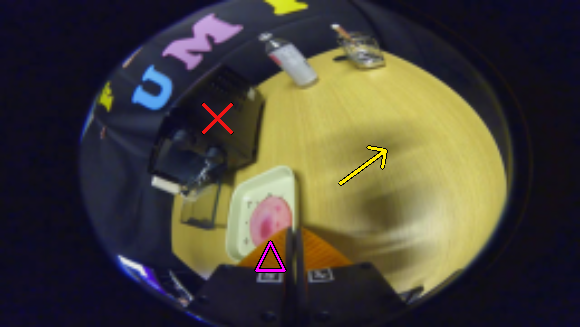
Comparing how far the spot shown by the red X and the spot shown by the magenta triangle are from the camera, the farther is the spot shown by the red X.
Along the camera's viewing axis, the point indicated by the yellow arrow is 151mm out.
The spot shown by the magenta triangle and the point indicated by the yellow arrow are 171mm apart.
